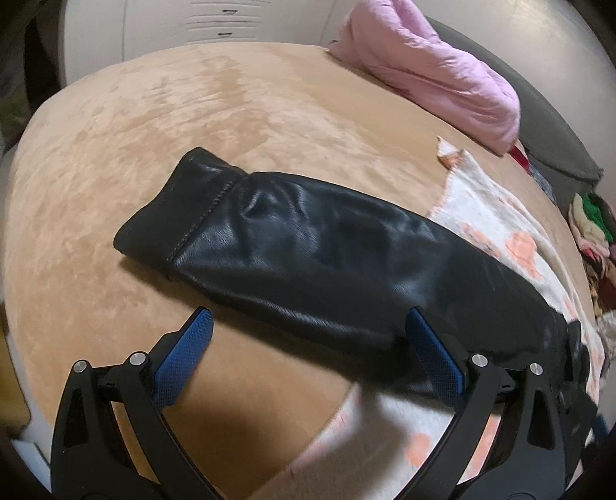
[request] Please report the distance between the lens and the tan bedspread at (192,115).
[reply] approximately 229 mm
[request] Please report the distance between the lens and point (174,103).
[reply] approximately 243 mm
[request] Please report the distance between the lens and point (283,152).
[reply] approximately 224 mm
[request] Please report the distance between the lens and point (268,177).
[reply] approximately 151 mm
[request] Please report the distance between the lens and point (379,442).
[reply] approximately 95 mm
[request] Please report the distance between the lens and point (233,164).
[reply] approximately 192 mm
